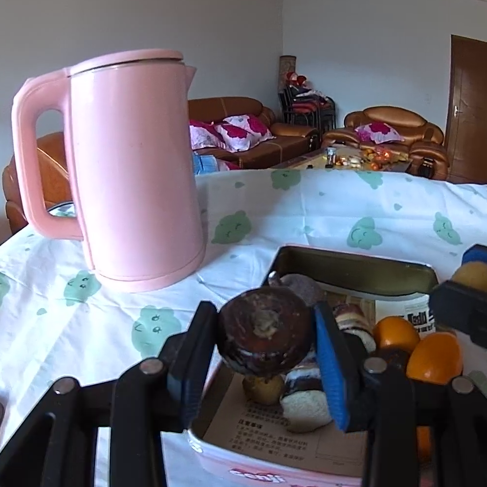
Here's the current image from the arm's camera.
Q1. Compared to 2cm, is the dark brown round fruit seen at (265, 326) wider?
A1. yes

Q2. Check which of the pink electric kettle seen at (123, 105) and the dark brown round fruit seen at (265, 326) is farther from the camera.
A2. the pink electric kettle

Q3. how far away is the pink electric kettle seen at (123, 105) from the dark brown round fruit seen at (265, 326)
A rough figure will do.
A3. 8in

